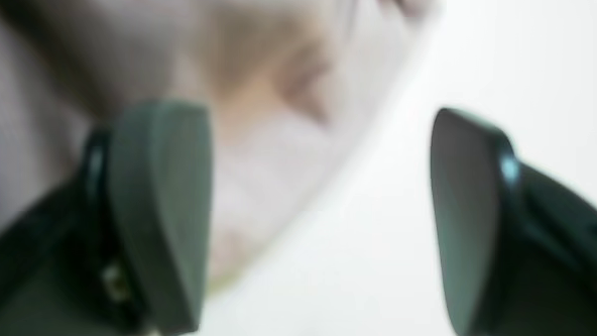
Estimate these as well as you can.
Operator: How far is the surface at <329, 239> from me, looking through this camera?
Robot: 7.7 in or so.
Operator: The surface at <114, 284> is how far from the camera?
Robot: I'd say 3.5 in.
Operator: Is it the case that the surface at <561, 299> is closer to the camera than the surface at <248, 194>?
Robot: Yes
